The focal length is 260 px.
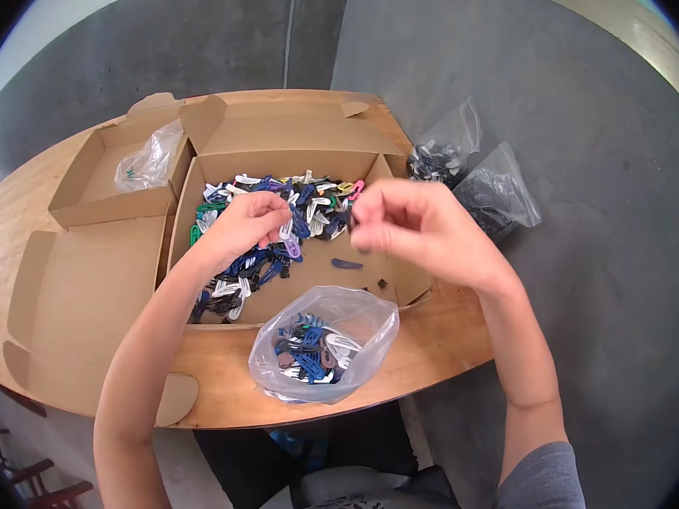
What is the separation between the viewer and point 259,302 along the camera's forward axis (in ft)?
1.12

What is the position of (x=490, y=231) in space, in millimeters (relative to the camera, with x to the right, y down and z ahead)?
(226, -35, 345)

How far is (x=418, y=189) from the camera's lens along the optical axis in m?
0.17

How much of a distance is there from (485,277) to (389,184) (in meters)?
0.10

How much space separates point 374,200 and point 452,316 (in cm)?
28.1

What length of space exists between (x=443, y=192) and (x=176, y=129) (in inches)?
18.38

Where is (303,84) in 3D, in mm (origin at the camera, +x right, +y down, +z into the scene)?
(-187, -864, 1121)

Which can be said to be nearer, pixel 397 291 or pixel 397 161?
pixel 397 291

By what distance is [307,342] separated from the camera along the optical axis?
260mm

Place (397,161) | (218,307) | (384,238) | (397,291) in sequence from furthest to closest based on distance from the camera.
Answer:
(397,161), (397,291), (218,307), (384,238)

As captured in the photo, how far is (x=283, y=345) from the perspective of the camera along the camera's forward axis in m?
0.26

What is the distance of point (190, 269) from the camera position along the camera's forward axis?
224 millimetres

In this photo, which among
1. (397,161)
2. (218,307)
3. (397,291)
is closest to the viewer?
(218,307)

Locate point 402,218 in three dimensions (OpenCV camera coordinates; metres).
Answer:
(0.051, -0.029, 0.208)

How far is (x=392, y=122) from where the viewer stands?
655mm

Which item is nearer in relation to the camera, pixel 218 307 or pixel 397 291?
pixel 218 307

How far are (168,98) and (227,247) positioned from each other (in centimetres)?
50.5

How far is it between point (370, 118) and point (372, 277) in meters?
0.48

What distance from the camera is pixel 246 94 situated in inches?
24.90

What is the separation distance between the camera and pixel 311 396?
0.615 feet

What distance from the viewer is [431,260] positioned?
170 millimetres

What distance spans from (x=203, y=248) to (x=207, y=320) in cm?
13.5
